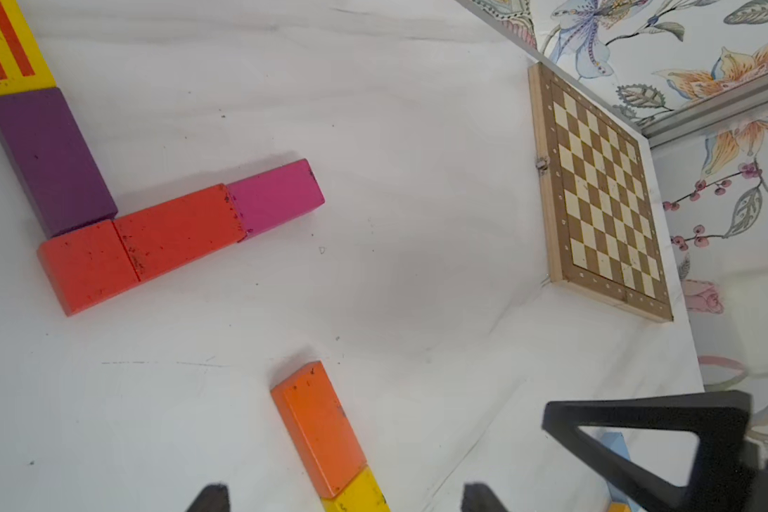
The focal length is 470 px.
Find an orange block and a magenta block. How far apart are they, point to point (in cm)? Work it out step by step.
Orange block: at (304, 395), depth ≈ 24.8 cm
Magenta block: at (280, 193), depth ≈ 27.2 cm
Difference in the image plane ≈ 10.3 cm
Depth difference = 27.2 - 24.8 = 2.4 cm
Distance = √(difference in the image plane² + depth difference²) = √(10.3² + 2.4²) = 10.6 cm
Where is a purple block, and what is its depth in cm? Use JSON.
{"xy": [51, 158], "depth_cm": 20.4}
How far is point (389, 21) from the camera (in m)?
0.402
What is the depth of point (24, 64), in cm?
20.8
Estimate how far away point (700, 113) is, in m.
0.735
